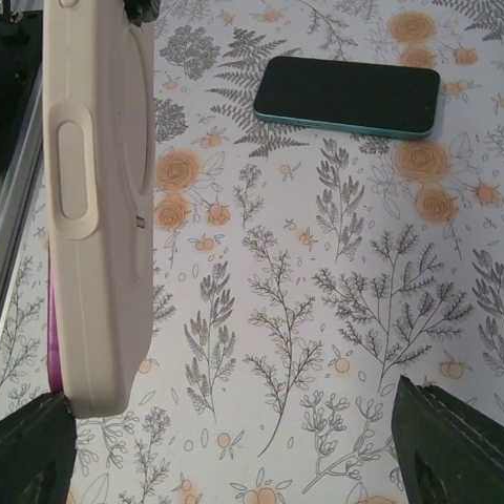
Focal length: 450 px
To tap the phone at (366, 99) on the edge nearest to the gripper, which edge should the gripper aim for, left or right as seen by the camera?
Left.
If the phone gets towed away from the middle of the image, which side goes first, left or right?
Right.
